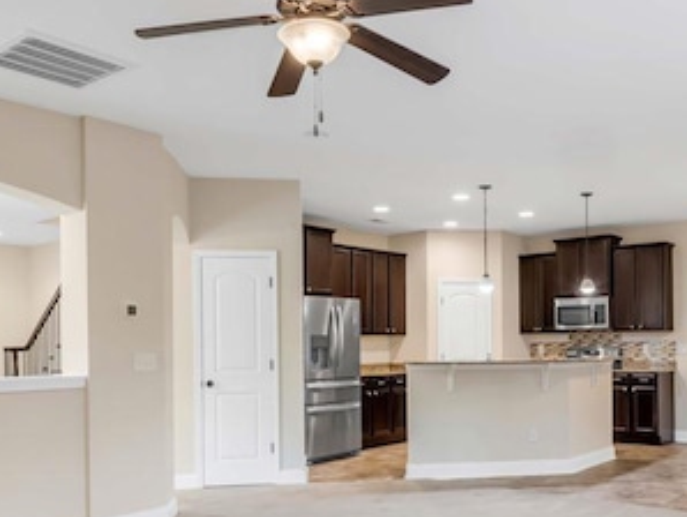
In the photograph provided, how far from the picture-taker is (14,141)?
4.89 m

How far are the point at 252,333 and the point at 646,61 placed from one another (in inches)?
161

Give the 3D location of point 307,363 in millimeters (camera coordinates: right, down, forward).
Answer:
(-353, 1131, 7724)

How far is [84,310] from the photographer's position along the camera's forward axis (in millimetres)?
5042

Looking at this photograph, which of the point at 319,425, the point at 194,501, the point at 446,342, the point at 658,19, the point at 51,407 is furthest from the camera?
the point at 446,342

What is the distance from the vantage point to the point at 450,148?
229 inches

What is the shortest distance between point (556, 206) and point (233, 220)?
3.63 metres

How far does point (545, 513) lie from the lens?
5050mm

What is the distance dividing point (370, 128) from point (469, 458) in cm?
329

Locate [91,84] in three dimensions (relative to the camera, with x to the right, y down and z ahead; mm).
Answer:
(-1430, -976, 4574)

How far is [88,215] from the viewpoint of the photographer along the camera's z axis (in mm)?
5126

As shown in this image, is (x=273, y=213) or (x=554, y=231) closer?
(x=273, y=213)

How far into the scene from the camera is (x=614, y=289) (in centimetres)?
917

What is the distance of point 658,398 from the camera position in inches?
330

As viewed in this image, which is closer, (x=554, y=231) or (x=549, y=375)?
(x=549, y=375)

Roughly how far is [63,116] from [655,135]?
4.11 metres

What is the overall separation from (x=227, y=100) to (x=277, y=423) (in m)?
3.06

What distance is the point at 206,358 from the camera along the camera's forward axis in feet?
21.8

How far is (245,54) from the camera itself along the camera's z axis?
13.3ft

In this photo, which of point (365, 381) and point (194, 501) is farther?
point (365, 381)

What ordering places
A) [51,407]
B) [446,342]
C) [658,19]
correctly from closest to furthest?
1. [658,19]
2. [51,407]
3. [446,342]

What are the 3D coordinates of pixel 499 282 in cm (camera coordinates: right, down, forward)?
(213, 34, 972)

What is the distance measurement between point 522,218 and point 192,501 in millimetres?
5162
